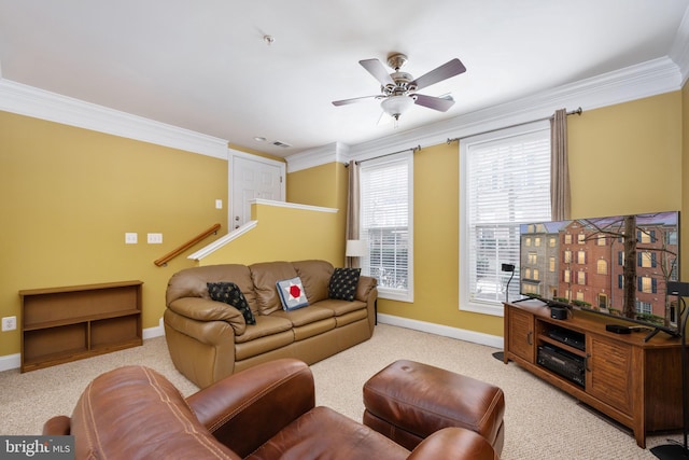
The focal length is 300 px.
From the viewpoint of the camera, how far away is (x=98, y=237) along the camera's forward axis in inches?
139

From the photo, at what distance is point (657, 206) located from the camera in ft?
8.64

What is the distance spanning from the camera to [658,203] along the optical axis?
8.63ft

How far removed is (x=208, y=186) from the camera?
14.8ft

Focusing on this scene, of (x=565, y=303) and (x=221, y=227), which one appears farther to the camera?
(x=221, y=227)

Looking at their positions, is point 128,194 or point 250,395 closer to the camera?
point 250,395

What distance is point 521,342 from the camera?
286cm

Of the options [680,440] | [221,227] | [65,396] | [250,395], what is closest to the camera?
[250,395]

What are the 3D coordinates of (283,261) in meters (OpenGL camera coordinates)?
(-0.82, -0.42, -4.03)

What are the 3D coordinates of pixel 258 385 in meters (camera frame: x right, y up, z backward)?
(-0.37, -0.67, -1.28)

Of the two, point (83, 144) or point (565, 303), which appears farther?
point (83, 144)

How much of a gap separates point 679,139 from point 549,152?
0.94 meters

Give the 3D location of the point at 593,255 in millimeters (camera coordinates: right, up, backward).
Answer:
(2006, -208, -2406)

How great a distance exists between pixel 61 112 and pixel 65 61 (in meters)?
1.01

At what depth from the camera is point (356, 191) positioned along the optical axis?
483 cm

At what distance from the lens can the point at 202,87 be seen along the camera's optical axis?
9.94 feet

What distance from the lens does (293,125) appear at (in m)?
4.03

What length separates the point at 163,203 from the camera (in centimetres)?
405

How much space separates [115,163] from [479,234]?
4.57m

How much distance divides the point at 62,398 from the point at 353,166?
417 cm

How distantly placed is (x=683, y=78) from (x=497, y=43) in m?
1.67

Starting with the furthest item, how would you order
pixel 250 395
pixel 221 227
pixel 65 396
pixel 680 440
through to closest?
1. pixel 221 227
2. pixel 65 396
3. pixel 680 440
4. pixel 250 395

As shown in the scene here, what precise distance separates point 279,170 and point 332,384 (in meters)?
3.95
